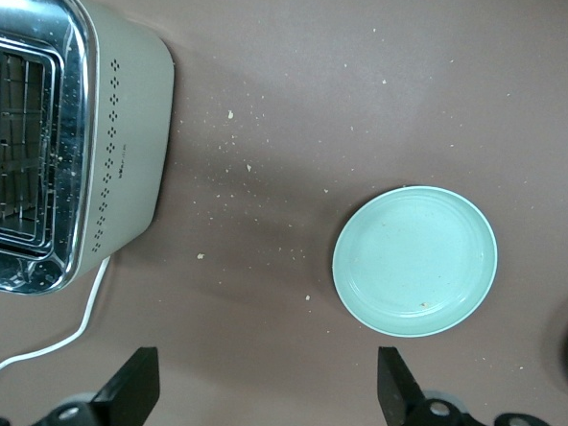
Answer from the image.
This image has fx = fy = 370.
Prompt: How far does the camera sit from the point at x=205, y=390?
Response: 544 mm or so.

Prompt: What's the depth to the point at x=129, y=154?
Response: Roughly 347 mm from the viewpoint.

Prompt: If I'm looking through this camera, how far away is the point at x=245, y=261?
Response: Estimated at 487 mm.

Prompt: Give the 3D distance separating the point at x=537, y=59 and the point at x=357, y=173.
Response: Straight line: 232 mm.

Prompt: Tell me the distance from the viewpoint to the point at x=414, y=187.
Response: It's 427 mm away.

Prompt: Estimate, in the real 3D scene, the distance from the point at x=245, y=261 to the point at x=414, y=187.
Response: roughly 230 mm

Prompt: Looking at this photo, what's the depth of the point at x=537, y=59?
Response: It's 401 mm away.

Prompt: Quick one: depth of the point at x=357, y=173?
Response: It's 448 mm away.

